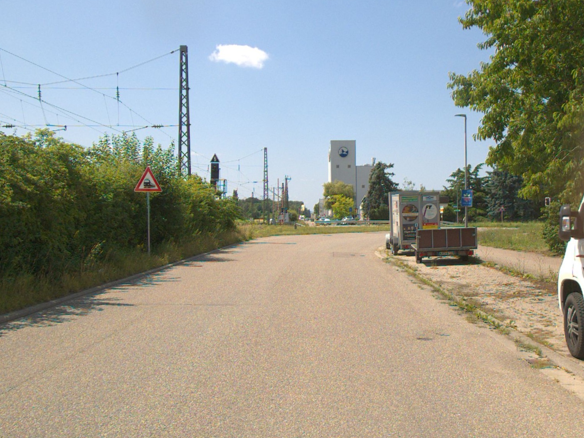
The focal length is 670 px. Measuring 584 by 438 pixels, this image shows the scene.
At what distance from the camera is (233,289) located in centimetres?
1390

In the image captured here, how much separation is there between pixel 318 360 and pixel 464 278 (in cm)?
1007

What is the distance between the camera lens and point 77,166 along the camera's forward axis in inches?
631

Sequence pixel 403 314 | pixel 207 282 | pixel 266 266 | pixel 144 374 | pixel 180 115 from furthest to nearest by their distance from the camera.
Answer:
1. pixel 180 115
2. pixel 266 266
3. pixel 207 282
4. pixel 403 314
5. pixel 144 374

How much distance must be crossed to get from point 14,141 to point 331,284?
7012 millimetres

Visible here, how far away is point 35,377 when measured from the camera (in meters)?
6.50

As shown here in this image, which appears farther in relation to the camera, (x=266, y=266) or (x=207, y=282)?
(x=266, y=266)

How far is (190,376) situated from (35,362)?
1816mm

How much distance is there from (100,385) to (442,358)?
3501 mm

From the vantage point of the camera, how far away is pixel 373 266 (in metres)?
20.5

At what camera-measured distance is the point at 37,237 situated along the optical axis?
42.4 feet

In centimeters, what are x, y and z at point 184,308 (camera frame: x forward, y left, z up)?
(1102, 173, -139)

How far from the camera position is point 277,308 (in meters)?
11.1

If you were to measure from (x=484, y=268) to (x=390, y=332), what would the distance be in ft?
33.3

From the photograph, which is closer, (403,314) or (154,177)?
(403,314)

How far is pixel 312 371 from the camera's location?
671 cm

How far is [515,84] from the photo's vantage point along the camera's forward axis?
41.2 feet

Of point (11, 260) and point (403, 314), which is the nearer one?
point (403, 314)

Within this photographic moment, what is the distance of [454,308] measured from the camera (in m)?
11.2

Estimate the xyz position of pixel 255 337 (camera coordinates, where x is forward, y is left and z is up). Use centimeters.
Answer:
(843, 45, -141)

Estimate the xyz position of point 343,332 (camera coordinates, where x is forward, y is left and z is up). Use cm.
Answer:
(882, -69, -143)

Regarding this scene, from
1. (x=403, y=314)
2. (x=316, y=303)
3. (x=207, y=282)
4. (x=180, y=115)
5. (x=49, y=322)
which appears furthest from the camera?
(x=180, y=115)

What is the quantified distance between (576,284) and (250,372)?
3937mm
